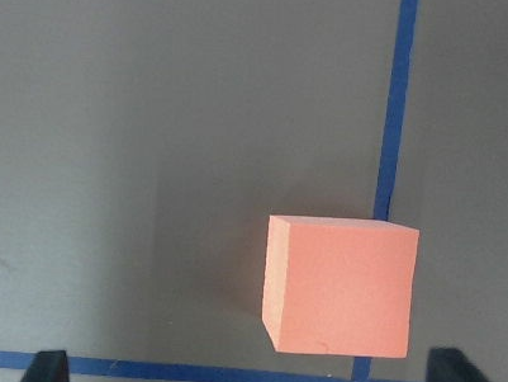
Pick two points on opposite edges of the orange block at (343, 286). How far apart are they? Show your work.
Actual size ≈ 7.5 cm
Opposite edges: (265, 282), (410, 290)
Apparent size = √((410 - 265)² + (290 - 282)²) = 145 px
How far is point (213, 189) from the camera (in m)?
0.332
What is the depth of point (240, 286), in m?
0.337
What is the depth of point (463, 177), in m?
0.332
